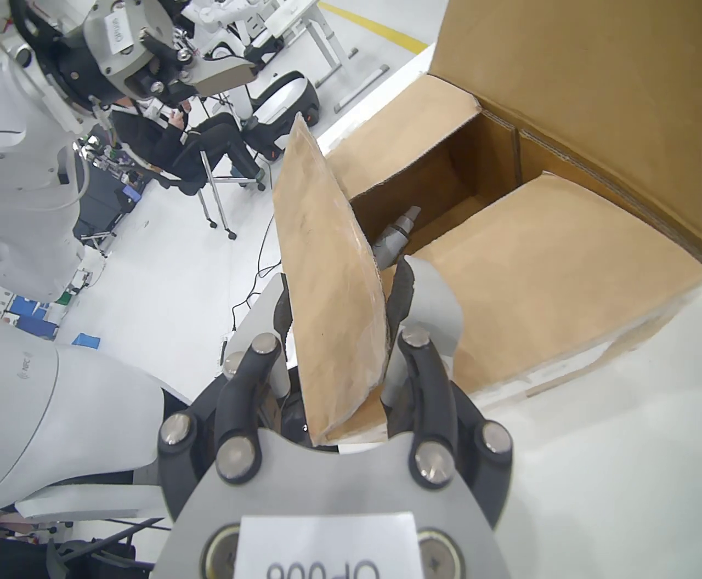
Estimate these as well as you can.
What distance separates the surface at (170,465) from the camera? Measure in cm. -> That's 6 centimeters.
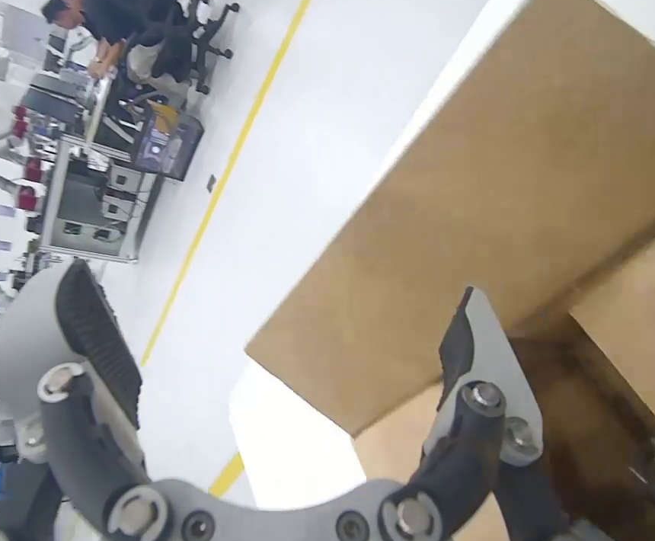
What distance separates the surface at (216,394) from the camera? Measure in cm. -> That's 200 centimeters.
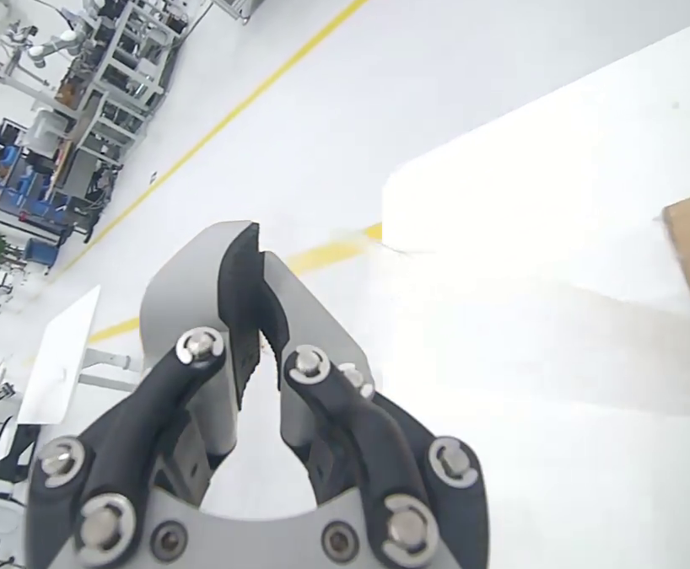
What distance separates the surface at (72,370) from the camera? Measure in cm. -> That's 146 centimeters.
